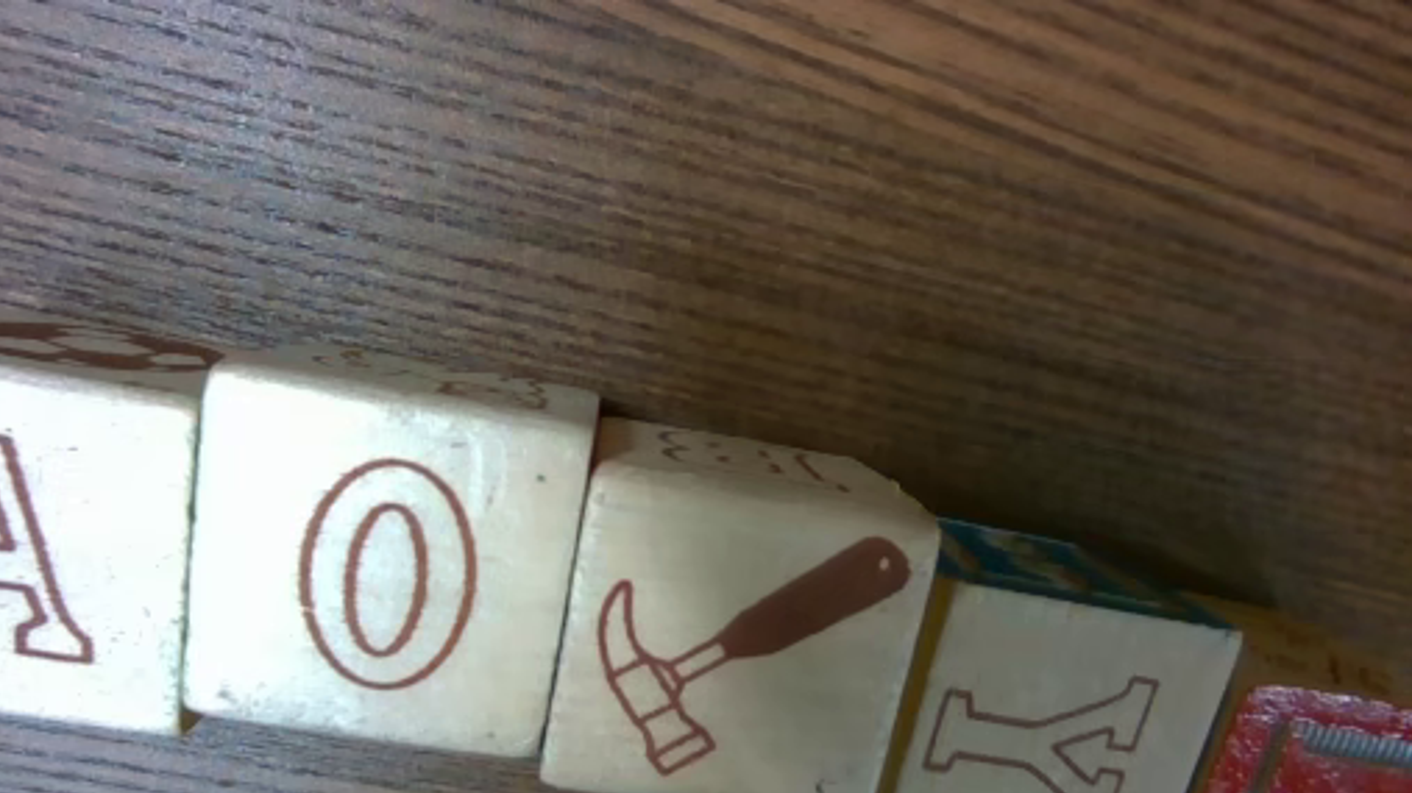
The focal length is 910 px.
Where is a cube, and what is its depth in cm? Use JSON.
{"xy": [756, 560], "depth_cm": 7.7}
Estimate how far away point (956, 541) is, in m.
0.10
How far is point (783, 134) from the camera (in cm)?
9.7
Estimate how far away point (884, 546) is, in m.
0.08
